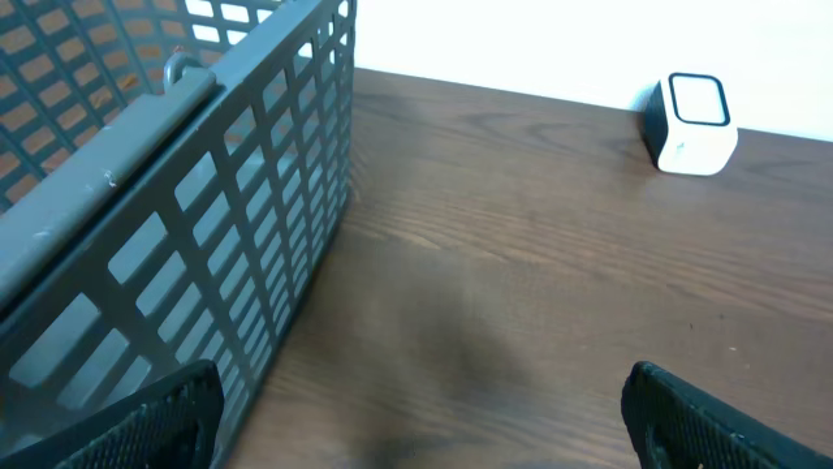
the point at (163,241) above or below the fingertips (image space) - above
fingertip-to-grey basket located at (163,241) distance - 12 centimetres
